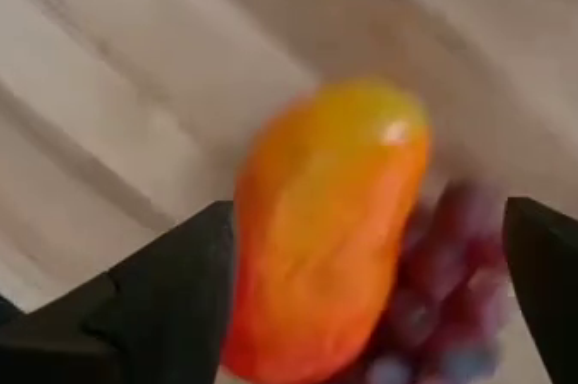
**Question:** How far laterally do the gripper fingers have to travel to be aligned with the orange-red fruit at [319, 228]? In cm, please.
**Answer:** Something like 1.3 cm to the left.

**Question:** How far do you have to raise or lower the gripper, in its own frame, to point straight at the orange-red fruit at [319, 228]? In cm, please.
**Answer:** Go 2.3 cm down.

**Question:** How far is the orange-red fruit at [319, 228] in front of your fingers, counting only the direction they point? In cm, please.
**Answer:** 3.5 cm along the approach axis.

